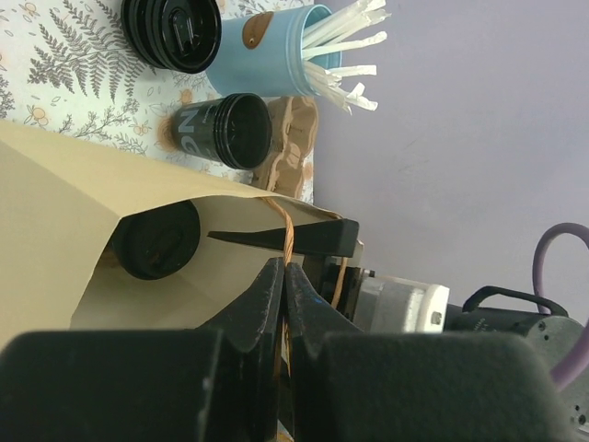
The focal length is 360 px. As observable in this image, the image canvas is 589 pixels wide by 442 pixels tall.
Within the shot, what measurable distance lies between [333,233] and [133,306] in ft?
0.680

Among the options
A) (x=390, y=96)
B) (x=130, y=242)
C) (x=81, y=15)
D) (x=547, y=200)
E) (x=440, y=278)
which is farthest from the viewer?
(x=440, y=278)

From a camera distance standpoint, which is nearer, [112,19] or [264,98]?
[112,19]

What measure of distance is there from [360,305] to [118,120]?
1.193 feet

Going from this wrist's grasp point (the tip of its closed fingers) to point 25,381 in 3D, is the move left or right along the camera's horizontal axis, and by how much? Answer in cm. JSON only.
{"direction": "left", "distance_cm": 2.1}

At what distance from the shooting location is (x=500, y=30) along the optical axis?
1.904ft

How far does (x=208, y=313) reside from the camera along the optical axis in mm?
327

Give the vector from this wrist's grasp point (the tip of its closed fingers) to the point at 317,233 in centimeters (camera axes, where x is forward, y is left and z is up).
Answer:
(7.2, -2.0, 1.2)

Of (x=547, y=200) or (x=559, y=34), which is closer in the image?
(x=559, y=34)

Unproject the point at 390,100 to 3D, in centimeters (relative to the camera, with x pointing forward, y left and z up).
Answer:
(70.4, -20.2, 24.2)

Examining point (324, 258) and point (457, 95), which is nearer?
point (324, 258)

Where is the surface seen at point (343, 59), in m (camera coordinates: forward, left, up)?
(0.727, -0.114, 0.334)

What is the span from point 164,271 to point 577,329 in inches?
11.93

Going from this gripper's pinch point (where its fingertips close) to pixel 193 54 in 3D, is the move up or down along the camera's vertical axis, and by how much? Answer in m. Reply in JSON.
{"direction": "up", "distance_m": 0.207}

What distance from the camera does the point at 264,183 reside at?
1.910 feet

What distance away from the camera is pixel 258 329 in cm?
7.6

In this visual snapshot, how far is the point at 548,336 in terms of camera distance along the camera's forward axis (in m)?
0.178

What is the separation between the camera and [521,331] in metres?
0.181

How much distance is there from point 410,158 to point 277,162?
29.6 centimetres

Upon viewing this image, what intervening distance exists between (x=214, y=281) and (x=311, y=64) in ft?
0.871

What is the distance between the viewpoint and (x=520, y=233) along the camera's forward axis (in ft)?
2.119

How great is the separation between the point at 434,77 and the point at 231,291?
0.560 metres

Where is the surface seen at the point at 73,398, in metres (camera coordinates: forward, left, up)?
(0.029, 0.018, -0.014)

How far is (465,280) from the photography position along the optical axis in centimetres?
72.6

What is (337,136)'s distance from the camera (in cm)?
78.6

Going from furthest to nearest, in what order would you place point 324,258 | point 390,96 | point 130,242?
point 390,96
point 130,242
point 324,258

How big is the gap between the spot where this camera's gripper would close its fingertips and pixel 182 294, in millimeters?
220
